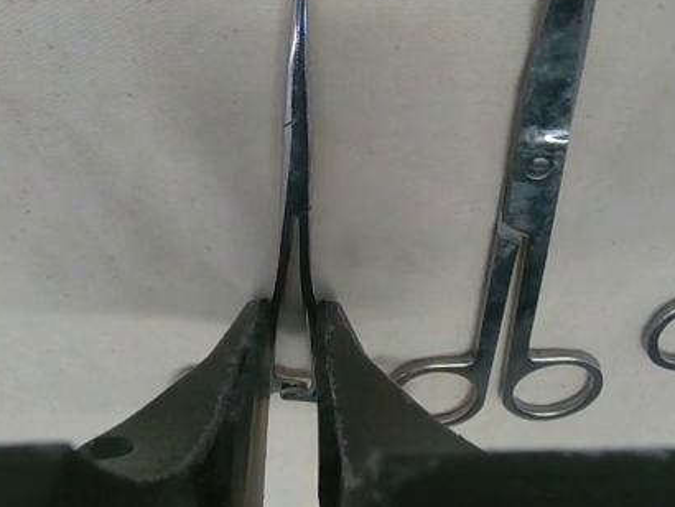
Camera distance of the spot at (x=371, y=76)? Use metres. 0.110 m.
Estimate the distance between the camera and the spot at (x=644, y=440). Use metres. 0.195 m.
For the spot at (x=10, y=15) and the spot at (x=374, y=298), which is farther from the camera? The spot at (x=374, y=298).
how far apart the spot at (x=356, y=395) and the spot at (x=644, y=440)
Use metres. 0.140 m.
